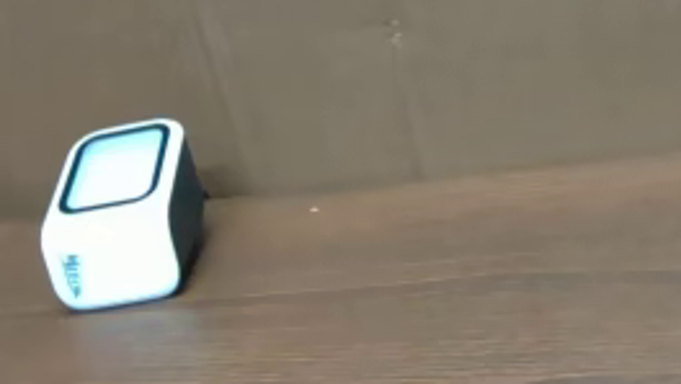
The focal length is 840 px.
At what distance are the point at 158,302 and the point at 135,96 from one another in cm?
21.1

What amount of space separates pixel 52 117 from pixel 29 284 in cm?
16.3

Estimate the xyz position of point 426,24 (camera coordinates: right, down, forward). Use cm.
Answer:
(6.4, -12.2, 61.4)

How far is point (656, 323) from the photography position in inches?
16.51

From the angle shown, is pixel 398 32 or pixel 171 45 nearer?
pixel 398 32

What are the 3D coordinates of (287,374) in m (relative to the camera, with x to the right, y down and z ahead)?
(-0.028, 0.100, 0.457)

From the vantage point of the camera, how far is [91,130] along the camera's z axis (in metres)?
0.74

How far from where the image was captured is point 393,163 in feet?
2.21

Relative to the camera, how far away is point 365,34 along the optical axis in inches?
24.81

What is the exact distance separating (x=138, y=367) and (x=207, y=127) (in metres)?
0.26

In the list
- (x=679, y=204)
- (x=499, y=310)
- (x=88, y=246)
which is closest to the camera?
(x=499, y=310)

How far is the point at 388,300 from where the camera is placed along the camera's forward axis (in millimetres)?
505

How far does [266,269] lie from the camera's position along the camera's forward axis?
0.58 metres

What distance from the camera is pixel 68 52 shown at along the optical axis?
2.323 feet

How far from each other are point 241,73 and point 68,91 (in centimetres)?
16.0

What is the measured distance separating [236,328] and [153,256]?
88 mm

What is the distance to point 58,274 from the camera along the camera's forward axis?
576 millimetres

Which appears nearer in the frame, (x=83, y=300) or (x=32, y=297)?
(x=83, y=300)

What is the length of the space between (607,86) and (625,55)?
0.03 meters

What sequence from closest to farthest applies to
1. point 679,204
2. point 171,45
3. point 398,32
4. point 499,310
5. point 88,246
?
point 499,310 → point 679,204 → point 88,246 → point 398,32 → point 171,45

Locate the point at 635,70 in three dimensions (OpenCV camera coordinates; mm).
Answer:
(211, -86, 586)

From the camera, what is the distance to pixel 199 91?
27.19 inches
